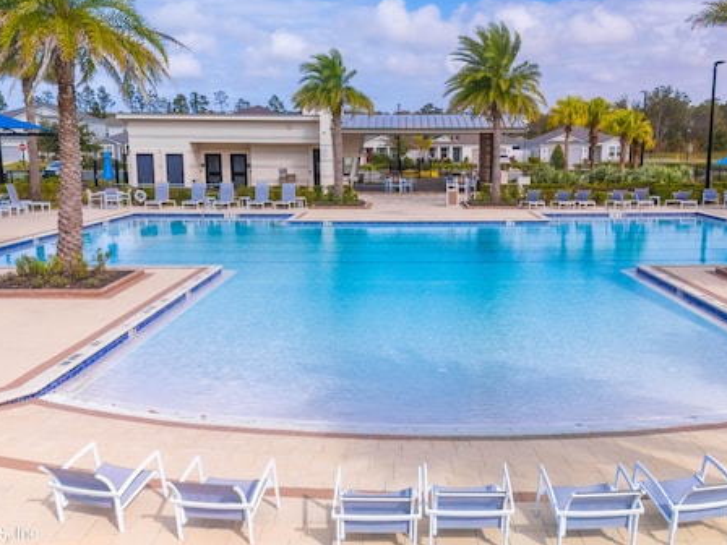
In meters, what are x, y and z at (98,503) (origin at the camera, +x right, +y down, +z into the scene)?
(-1.80, 1.57, 5.11)

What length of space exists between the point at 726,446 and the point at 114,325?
801cm

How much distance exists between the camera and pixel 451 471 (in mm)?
5994

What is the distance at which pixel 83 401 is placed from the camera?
7.96 meters

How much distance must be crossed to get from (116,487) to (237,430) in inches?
74.6

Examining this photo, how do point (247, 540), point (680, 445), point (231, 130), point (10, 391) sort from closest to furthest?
point (247, 540) → point (680, 445) → point (10, 391) → point (231, 130)

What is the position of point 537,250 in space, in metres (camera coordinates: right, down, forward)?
(4.41, -0.55, 18.26)

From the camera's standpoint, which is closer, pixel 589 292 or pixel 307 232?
pixel 589 292

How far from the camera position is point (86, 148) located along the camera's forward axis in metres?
47.4

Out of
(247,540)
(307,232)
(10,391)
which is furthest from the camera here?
(307,232)

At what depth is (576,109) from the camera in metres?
37.3

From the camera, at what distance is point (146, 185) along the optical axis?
31.0 meters

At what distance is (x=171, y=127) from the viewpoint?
31.3 metres

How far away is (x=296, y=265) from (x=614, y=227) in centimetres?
1101

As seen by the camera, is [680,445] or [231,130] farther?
[231,130]

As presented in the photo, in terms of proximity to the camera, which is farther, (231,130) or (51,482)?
(231,130)

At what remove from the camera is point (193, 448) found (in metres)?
6.54

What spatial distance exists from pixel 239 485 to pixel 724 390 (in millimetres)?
5965

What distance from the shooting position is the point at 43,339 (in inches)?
385

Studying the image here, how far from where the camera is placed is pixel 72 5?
12452 mm

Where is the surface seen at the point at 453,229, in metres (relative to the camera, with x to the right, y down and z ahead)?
(2.76, -1.32, 22.26)

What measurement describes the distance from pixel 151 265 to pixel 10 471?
10732 mm

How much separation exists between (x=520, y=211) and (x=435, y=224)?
177 inches
